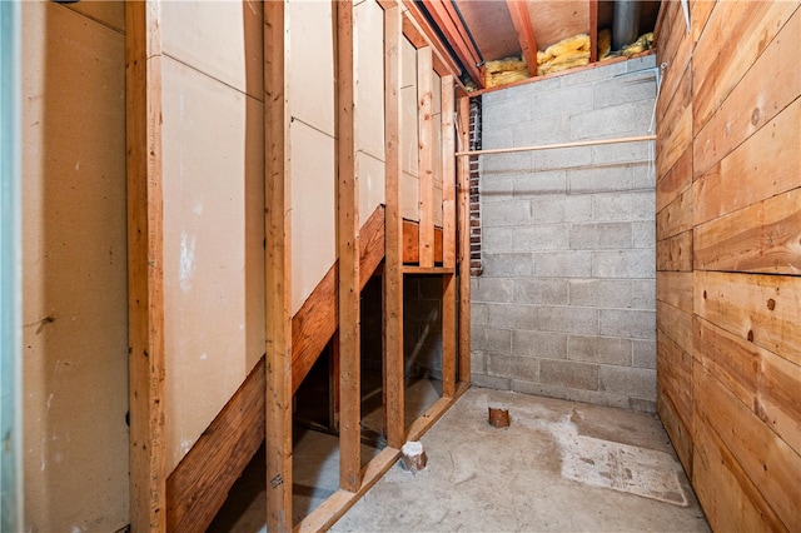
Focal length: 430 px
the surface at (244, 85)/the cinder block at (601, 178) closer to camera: surface at (244, 85)
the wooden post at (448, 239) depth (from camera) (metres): 2.8
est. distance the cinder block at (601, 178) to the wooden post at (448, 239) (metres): 1.0
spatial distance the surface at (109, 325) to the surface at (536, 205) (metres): 2.5
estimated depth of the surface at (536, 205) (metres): 2.9
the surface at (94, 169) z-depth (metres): 1.2
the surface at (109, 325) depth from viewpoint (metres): 1.2
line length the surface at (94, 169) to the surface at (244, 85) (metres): 0.5
